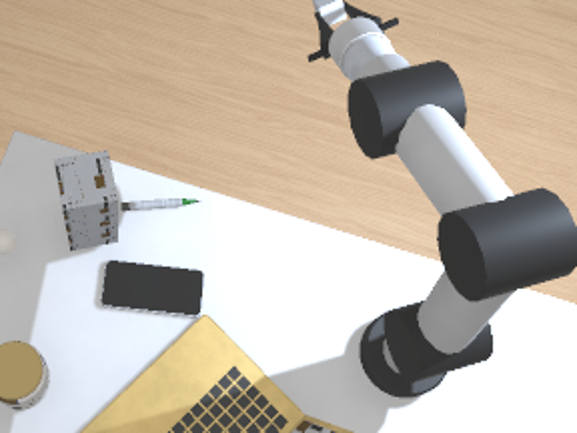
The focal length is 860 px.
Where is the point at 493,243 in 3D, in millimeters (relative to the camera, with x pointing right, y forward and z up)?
(205, 897, -27)

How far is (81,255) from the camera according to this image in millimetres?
1288

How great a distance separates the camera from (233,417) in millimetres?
1244

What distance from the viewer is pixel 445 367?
1.15m

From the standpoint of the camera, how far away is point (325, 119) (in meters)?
2.12

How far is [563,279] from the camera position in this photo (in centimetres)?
209.8

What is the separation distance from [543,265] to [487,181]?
0.11 meters

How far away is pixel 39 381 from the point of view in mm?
1112

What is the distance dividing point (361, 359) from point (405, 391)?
78 millimetres

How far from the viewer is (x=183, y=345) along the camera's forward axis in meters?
1.26

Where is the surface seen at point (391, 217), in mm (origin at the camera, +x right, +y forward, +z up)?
(240, 2067, -2)

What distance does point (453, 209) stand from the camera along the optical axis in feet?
3.15
